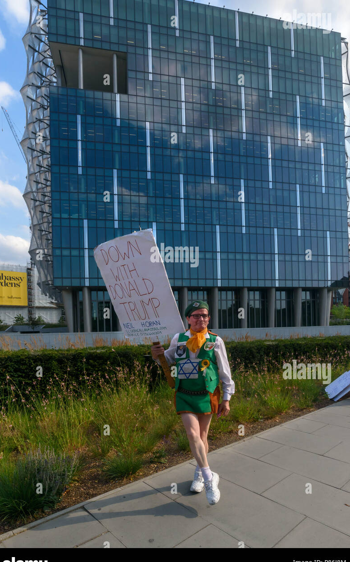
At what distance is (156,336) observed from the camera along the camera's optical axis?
13.1ft

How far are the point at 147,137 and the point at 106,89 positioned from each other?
1250 centimetres

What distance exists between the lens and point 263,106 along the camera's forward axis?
47.0 meters

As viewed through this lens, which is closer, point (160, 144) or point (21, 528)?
point (21, 528)

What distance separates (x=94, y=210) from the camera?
4058 cm

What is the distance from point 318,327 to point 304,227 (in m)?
25.6

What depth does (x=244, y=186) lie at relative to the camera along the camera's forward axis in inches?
1820

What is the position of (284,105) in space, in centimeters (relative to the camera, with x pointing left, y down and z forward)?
(-1555, -2481, 4772)

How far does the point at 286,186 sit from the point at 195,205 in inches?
544

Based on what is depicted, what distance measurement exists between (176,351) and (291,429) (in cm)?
302

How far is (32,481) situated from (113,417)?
5.71 feet

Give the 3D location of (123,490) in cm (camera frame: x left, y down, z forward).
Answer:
(54, 220, 360)

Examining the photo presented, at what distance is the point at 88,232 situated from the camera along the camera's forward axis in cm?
4018

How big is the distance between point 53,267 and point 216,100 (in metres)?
30.7

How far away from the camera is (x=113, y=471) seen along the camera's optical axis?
391 centimetres

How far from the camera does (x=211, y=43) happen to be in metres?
45.4

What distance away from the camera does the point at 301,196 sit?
158ft

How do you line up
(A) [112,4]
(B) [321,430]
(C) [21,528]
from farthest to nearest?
1. (A) [112,4]
2. (B) [321,430]
3. (C) [21,528]

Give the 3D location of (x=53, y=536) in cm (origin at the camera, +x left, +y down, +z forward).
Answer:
(102, 213, 287)

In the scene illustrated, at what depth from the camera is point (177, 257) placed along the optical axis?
43087mm

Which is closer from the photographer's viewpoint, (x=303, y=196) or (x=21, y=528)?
(x=21, y=528)

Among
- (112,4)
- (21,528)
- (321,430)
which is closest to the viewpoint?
(21,528)

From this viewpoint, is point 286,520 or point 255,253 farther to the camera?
point 255,253
